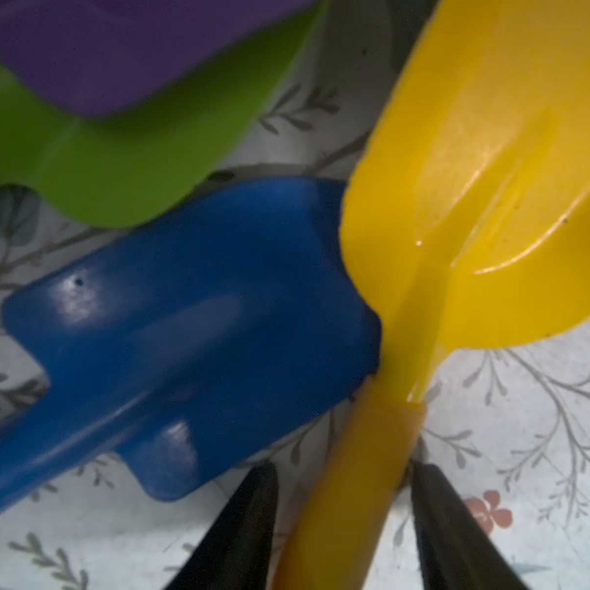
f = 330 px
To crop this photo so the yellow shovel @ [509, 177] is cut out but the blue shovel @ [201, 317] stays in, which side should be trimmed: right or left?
Right

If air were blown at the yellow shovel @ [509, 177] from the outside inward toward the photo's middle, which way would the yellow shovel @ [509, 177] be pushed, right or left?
Left

